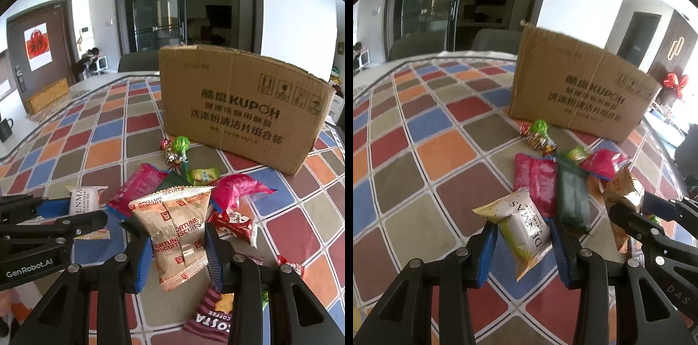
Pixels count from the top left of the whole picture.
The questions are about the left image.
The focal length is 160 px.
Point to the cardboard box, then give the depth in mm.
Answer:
(240, 106), 176 mm

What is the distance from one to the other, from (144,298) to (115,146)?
23.8 cm

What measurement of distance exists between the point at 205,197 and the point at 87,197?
10.8 cm

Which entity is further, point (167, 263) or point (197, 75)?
point (197, 75)

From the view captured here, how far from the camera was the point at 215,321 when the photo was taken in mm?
91

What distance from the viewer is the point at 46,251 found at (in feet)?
0.19

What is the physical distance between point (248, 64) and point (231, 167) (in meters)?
0.14

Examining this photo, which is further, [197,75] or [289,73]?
[197,75]

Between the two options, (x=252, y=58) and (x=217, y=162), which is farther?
(x=217, y=162)

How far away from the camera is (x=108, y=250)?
0.496 feet

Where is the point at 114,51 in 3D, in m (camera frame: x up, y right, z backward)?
(1.525, -0.741, -1.534)

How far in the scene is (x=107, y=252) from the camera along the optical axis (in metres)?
0.15

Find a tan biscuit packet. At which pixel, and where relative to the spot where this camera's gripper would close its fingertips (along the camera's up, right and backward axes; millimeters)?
(179,227), offset (10, -2, 29)

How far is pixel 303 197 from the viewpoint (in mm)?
174

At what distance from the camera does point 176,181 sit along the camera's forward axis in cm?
18.7

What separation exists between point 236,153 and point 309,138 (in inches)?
4.39

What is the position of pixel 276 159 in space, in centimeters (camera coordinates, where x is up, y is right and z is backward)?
(2.1, 14.5, -19.6)

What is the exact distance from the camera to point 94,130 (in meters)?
0.33

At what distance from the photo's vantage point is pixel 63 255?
66mm
